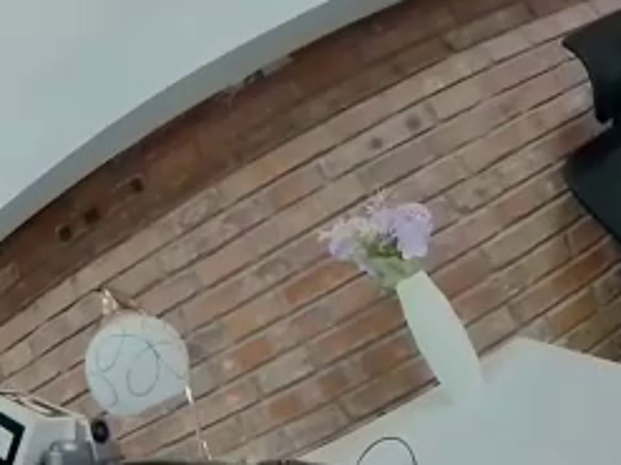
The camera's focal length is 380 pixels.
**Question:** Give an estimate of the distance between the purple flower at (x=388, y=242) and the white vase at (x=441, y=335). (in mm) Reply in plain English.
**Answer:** The white vase at (x=441, y=335) lies at a distance from the purple flower at (x=388, y=242) of about 158 millimetres.

